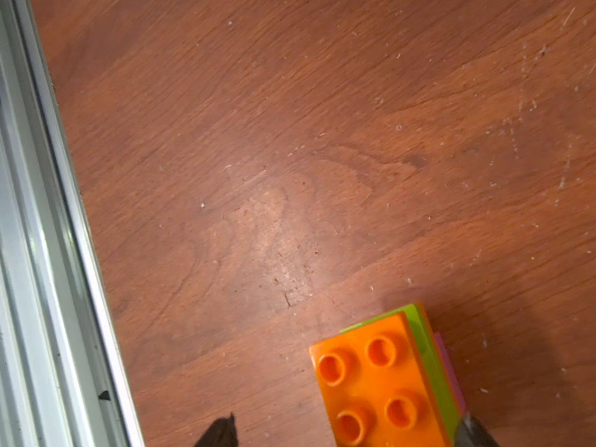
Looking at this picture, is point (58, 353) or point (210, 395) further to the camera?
point (58, 353)

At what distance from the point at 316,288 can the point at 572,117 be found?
0.445 feet

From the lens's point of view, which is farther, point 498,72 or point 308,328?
point 308,328

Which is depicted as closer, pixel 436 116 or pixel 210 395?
pixel 436 116

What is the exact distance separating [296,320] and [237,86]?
126 mm

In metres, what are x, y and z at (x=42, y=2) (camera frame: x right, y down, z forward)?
(-0.185, -0.152, 0.306)

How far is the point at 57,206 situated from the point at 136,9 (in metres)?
0.136

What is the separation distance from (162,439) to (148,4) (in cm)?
24.8

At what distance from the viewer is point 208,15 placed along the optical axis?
0.235 m

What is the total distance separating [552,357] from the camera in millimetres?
140

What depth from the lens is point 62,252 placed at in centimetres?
28.1

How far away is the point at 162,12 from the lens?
0.825 feet

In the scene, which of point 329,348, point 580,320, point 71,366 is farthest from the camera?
point 71,366

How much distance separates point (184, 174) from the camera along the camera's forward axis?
0.234m

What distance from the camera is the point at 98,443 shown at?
0.801 feet

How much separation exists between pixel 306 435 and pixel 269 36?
0.197 m

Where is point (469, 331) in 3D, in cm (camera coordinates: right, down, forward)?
(7.5, 4.4, 15.5)

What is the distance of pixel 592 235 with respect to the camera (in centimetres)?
13.7

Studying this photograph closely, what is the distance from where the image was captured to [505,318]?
149 millimetres

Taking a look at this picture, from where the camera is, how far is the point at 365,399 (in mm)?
107

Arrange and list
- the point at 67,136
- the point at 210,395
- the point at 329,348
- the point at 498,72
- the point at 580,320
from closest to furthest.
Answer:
the point at 329,348
the point at 580,320
the point at 498,72
the point at 210,395
the point at 67,136

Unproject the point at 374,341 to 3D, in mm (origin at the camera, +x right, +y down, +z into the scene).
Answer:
(23, 32, 108)

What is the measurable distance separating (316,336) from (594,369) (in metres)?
0.120
